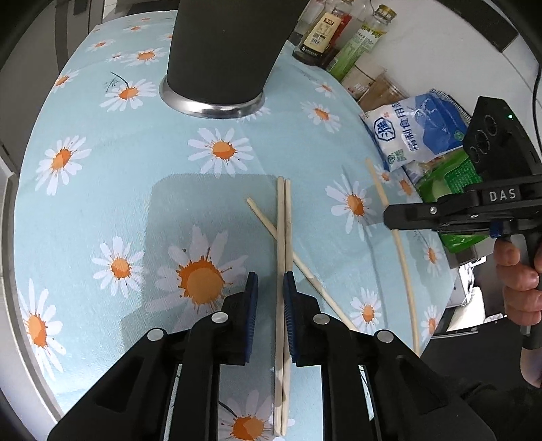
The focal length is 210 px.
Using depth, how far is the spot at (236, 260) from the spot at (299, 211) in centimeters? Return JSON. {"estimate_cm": 6.5}
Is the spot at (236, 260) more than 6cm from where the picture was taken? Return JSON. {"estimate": true}
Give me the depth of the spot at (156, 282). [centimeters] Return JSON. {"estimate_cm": 10.7}
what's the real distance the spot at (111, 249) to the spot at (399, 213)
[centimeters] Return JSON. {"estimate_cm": 20.1}
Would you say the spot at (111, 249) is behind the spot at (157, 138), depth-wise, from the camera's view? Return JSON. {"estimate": false}
